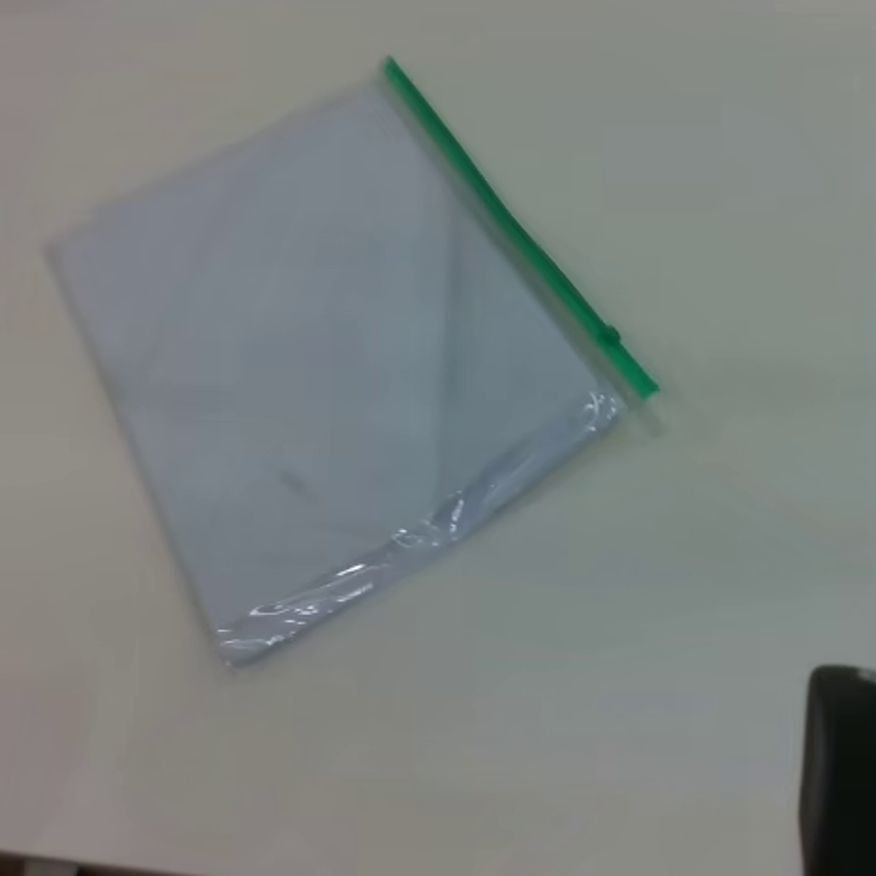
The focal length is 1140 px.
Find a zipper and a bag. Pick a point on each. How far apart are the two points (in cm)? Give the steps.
Zipper: at (510, 224), depth ≈ 63.0 cm
Bag: at (341, 350), depth ≈ 60.8 cm
Offset in the image plane ≈ 11.3 cm
Depth offset = 63.0 − 60.8 = 2.2 cm
Total distance = √(offset in the image plane² + depth offset²) = √(11.3² + 2.2²) = 11.5 cm
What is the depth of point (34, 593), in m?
0.563
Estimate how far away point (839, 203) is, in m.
0.612
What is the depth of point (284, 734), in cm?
50.7
